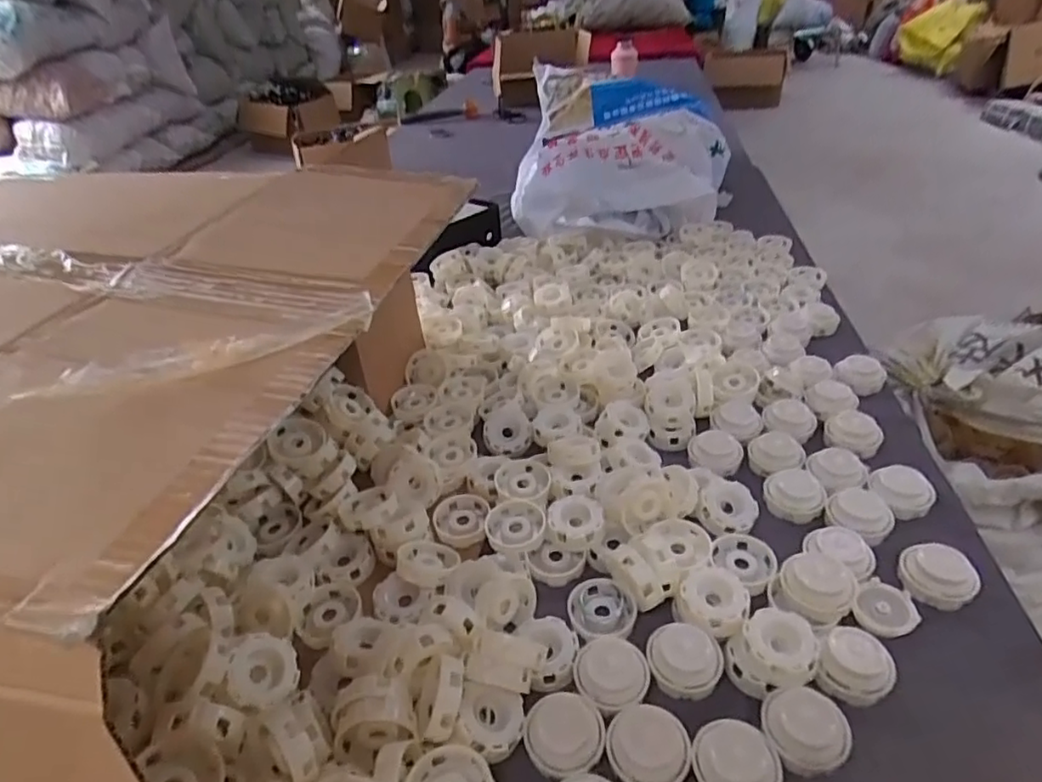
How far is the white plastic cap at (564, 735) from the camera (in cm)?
51.3
